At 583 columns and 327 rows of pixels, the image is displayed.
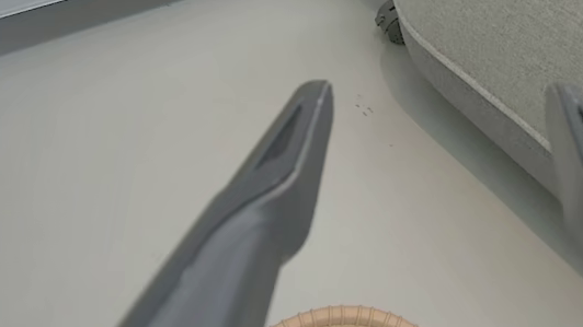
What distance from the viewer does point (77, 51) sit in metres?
0.621

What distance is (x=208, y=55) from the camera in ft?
2.055

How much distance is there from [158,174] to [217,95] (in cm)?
10.7

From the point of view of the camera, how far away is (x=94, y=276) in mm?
480

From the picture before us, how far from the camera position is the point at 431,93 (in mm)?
605

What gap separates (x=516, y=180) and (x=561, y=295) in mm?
124

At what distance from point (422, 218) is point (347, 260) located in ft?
0.272

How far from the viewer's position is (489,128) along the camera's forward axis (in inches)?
19.15

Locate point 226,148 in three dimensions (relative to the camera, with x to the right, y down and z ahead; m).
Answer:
(-0.059, -0.017, 0.553)

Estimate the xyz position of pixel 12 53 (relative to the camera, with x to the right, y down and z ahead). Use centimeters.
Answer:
(-28.1, -11.7, 61.5)

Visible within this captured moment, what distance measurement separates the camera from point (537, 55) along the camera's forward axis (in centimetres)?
37.9

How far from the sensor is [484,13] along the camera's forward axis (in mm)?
405

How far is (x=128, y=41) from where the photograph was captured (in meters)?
0.633

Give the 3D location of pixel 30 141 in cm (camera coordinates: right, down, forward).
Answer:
(-23.0, -2.4, 55.1)

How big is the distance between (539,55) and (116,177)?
38.2 centimetres

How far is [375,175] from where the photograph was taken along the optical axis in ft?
1.762

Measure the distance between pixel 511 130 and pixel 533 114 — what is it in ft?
0.126
